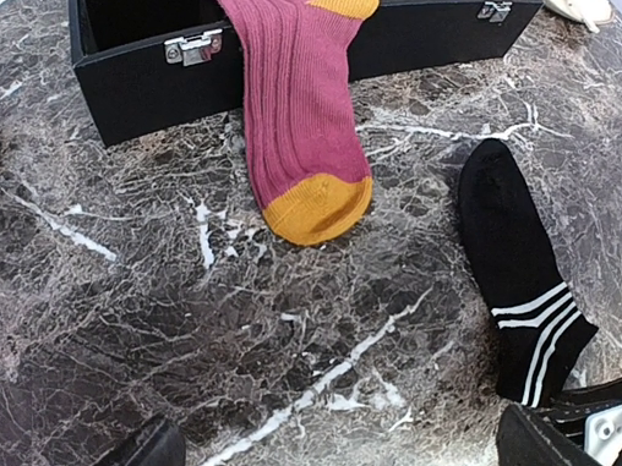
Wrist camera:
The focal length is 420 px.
Operator: relative to the sock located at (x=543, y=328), is the black divided box located at (x=156, y=53) down or up in the photo
A) up B) down
Robot: A
Operator: In the wrist camera image, does the black divided box located at (x=156, y=53) need to be moved right or left to be at the sock?
A) left B) right
Robot: B
